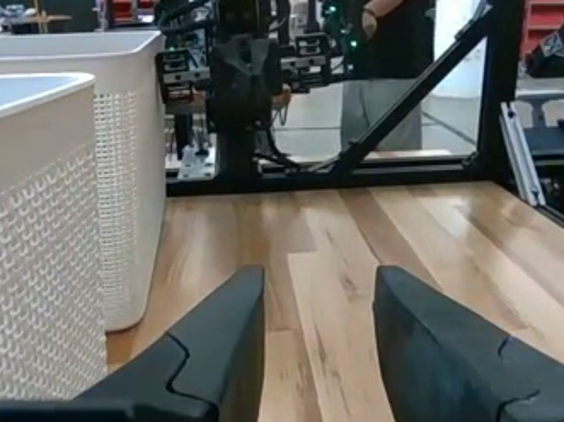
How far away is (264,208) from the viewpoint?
71.1cm

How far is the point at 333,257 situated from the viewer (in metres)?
0.569

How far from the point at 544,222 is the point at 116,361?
1.630 feet

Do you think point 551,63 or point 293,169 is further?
point 551,63

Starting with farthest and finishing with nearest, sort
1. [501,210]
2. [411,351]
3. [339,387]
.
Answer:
1. [501,210]
2. [339,387]
3. [411,351]

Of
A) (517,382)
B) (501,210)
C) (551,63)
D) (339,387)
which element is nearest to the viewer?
(517,382)

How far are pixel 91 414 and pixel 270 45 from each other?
0.544 meters

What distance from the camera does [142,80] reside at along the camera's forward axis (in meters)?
0.432

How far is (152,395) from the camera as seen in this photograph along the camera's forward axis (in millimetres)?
59

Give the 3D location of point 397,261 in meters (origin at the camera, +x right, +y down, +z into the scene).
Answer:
(0.116, 0.050, 0.556)

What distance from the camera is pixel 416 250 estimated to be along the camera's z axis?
1.892ft

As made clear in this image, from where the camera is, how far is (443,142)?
86.7cm

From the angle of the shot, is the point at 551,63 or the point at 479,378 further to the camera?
the point at 551,63

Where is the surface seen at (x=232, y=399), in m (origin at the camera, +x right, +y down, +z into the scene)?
(-0.006, 0.023, 0.067)

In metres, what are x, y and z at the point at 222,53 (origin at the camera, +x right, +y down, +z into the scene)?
(-0.060, -0.157, 0.546)

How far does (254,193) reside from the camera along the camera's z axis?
772 millimetres

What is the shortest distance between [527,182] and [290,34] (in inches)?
14.45

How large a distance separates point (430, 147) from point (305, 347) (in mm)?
546

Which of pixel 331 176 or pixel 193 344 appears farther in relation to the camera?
pixel 331 176

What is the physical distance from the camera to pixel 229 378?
2.56 inches

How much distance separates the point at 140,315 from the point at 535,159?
2.079 ft

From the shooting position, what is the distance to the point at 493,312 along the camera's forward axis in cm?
46.2

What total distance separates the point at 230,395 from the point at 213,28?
555mm
